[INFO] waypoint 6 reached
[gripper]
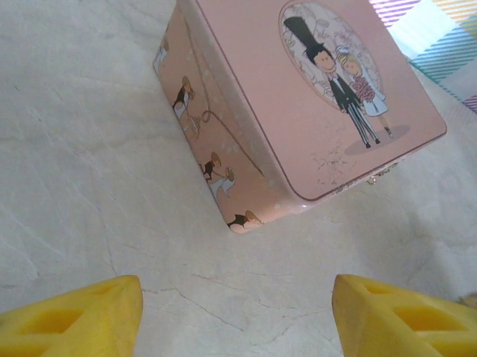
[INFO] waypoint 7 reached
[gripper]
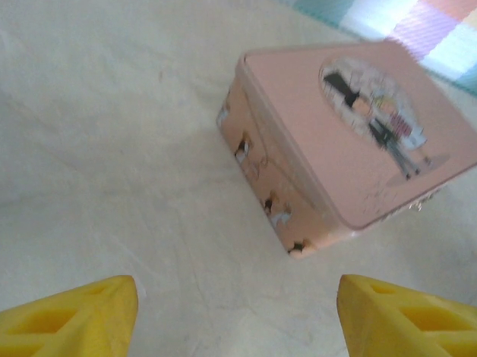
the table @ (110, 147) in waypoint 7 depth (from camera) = 269 millimeters
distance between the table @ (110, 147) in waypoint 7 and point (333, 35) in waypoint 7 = 407 millimeters
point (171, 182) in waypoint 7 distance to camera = 273 millimeters
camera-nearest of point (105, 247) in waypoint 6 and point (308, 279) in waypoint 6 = point (105, 247) in waypoint 6
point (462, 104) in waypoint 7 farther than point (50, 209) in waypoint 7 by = 302 millimeters
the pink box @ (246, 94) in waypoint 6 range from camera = 184 millimeters
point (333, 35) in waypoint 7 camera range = 490 millimeters
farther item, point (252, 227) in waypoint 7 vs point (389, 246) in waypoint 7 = point (389, 246) in waypoint 7
